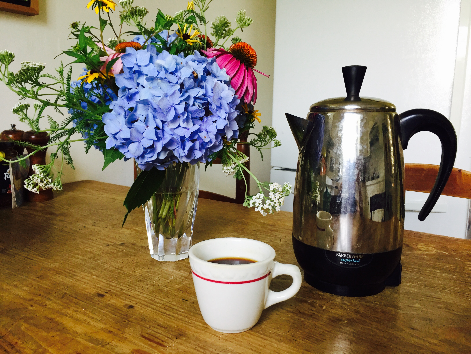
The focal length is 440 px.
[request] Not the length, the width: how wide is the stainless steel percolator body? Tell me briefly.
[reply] 12.7 cm wide.
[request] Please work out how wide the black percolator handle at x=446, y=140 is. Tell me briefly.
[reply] About 6.6 cm across.
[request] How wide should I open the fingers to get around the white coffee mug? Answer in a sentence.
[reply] I'd put it at 10.0 cm.
